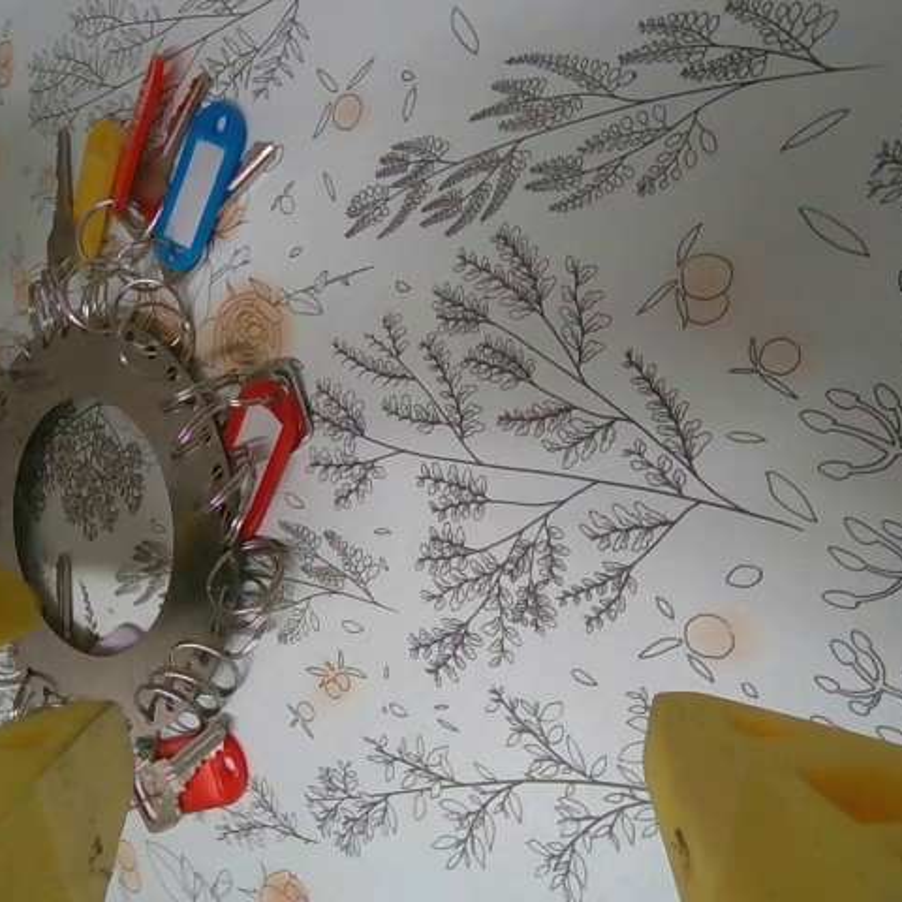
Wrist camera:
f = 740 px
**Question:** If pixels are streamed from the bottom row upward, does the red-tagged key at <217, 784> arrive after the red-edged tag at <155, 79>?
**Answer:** No.

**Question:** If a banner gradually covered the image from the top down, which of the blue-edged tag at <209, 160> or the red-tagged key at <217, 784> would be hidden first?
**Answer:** The blue-edged tag.

